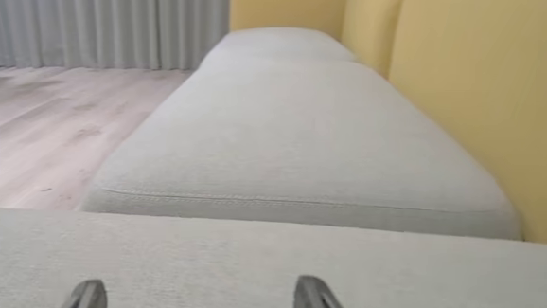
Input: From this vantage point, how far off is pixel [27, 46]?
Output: roughly 373 cm
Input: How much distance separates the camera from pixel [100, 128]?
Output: roughly 209 cm
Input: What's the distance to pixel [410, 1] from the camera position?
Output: roughly 143 cm
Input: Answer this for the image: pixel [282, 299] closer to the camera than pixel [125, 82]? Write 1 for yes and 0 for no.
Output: 1
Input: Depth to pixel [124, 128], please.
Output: roughly 210 cm
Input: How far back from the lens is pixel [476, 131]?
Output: roughly 82 cm
